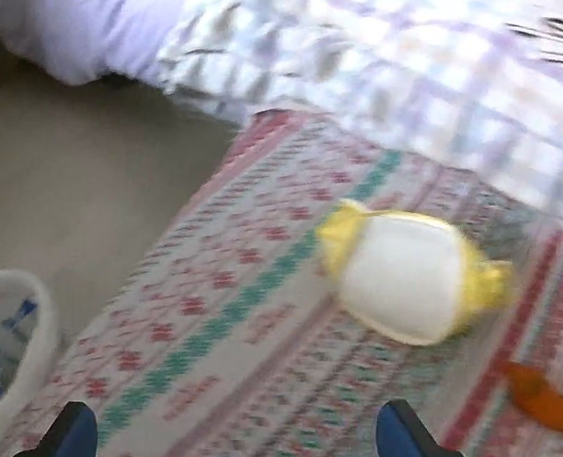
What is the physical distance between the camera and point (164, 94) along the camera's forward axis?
1.135m

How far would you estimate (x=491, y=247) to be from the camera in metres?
0.318

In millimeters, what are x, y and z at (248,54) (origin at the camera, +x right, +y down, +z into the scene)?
(-30, -179, 424)

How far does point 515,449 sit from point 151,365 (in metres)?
0.232

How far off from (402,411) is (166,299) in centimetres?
21.8

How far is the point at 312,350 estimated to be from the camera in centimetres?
26.1

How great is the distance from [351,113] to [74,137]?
881mm

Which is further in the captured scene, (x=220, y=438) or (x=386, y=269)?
(x=386, y=269)

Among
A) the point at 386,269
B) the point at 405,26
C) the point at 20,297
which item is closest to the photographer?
the point at 386,269

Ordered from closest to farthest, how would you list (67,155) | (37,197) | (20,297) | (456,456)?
(456,456) < (20,297) < (37,197) < (67,155)

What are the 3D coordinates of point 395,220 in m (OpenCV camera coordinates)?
(0.066, -0.006, 0.250)

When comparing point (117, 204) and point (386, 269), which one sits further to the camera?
point (117, 204)

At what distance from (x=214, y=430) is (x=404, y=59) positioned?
12.58 inches

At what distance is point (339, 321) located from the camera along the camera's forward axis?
0.902 feet

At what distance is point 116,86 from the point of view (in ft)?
3.950

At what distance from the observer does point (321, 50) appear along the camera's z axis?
386mm

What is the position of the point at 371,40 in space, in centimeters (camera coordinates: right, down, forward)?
(8.6, -17.6, 37.7)

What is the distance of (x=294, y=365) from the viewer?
25.4 cm

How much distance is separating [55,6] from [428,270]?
1.020m

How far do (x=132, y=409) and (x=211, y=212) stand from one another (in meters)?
0.167

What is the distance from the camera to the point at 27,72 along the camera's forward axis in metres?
1.412

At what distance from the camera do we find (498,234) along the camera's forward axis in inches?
12.81

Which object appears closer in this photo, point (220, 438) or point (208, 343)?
point (220, 438)
